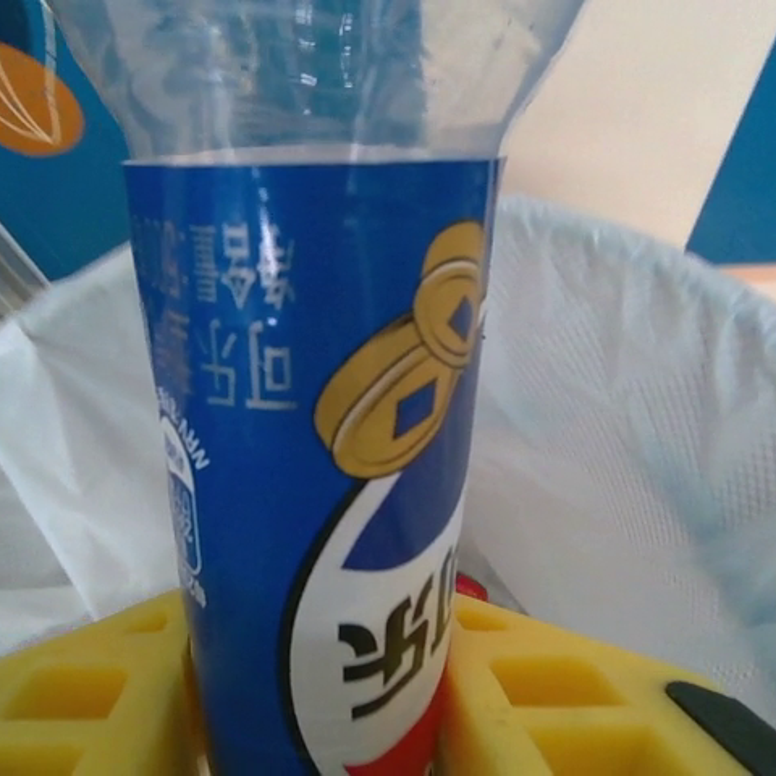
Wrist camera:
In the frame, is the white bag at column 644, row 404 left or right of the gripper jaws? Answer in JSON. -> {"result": "right"}
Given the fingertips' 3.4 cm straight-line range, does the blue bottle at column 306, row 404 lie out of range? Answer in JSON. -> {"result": true}
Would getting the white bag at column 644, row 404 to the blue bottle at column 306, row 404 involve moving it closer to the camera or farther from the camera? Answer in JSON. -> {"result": "closer"}
